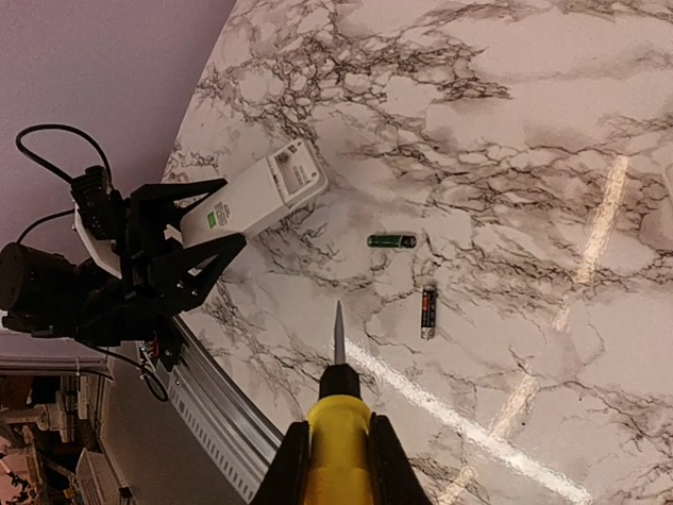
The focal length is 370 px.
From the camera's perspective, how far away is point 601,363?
19.5cm

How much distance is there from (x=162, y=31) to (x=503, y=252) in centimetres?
68.7

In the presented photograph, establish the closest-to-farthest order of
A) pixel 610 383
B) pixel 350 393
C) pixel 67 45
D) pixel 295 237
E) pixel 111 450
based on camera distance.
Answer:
pixel 350 393
pixel 610 383
pixel 295 237
pixel 67 45
pixel 111 450

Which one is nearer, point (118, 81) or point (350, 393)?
point (350, 393)

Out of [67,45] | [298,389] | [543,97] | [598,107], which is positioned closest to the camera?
[598,107]

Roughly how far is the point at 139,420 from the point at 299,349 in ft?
1.529

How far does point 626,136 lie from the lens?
0.196 metres

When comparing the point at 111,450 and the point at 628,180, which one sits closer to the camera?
the point at 628,180

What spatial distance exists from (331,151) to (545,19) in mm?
246

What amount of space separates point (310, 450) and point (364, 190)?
0.274 metres

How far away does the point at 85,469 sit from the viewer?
960mm

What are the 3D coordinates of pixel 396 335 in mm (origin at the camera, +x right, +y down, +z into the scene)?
(49, 69, 297)

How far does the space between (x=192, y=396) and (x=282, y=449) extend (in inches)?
18.34

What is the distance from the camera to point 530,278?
0.773ft

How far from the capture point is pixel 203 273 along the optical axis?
0.294m

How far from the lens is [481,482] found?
23.1 centimetres

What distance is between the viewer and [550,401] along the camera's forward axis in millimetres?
213

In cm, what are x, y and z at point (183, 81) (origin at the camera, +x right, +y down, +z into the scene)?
(-30.1, -33.8, 62.7)

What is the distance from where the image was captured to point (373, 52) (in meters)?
0.346

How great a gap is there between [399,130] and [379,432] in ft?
0.936

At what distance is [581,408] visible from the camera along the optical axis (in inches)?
7.80

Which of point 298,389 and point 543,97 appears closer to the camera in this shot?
point 543,97

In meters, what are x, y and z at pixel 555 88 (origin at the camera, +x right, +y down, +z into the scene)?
(0.171, -0.126, 0.231)
